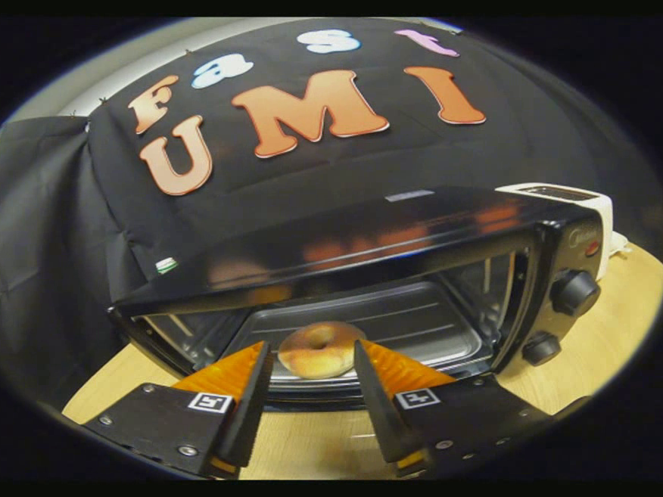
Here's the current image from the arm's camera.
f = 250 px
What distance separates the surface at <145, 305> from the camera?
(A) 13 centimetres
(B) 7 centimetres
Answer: A
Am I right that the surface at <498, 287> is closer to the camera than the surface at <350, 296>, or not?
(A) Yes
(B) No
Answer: A
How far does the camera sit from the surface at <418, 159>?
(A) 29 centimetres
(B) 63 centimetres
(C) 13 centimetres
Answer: B
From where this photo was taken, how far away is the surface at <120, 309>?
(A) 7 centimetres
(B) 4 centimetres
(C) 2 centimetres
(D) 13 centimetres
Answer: D
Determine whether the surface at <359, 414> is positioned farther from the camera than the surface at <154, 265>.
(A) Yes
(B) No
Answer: B
